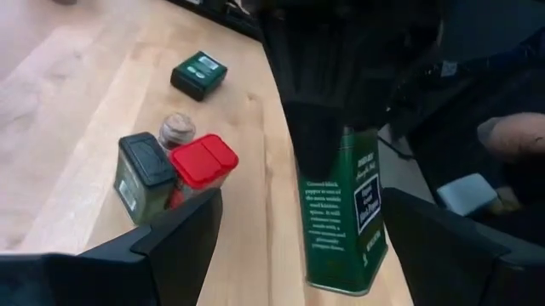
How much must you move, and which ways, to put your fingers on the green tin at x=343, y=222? right by 2.1 centimeters, down by 1.5 centimeters, forward by 1.0 centimeters
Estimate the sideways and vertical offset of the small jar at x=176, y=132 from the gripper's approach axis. left by 12.3 centimeters, down by 2.6 centimeters
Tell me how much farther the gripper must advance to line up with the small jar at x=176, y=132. 20.7 centimeters
